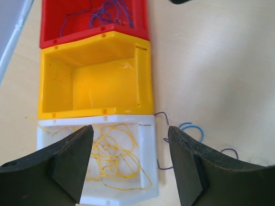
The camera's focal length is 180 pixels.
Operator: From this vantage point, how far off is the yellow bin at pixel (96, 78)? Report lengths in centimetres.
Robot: 35.3
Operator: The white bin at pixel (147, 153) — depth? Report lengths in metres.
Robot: 0.262
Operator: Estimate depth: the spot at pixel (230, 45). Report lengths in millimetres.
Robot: 283
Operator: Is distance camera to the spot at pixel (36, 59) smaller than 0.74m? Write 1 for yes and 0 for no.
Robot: 1
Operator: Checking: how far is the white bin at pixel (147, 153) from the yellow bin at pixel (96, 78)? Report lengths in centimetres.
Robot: 17.7
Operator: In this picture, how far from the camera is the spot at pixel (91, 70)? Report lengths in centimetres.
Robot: 35.9
